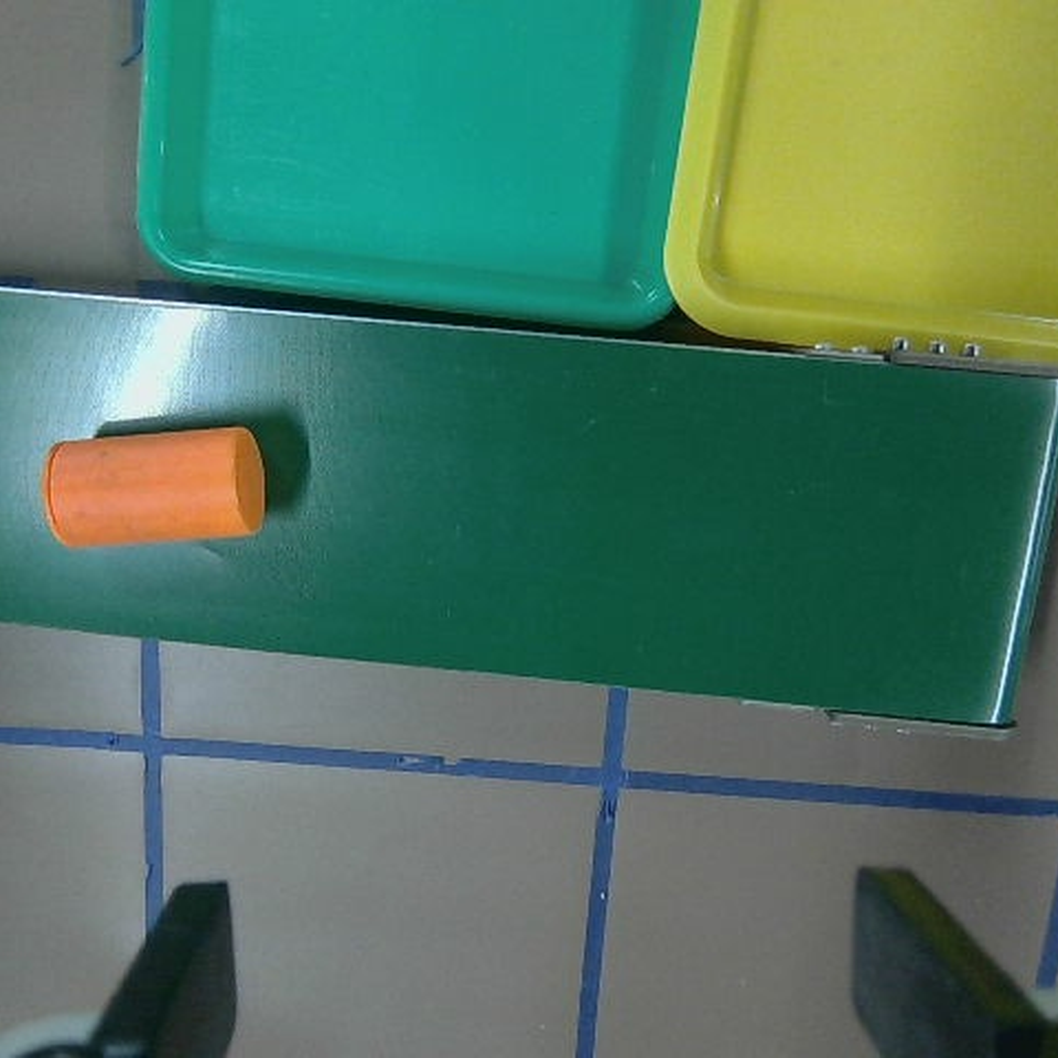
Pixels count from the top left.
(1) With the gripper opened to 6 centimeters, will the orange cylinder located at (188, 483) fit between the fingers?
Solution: Yes.
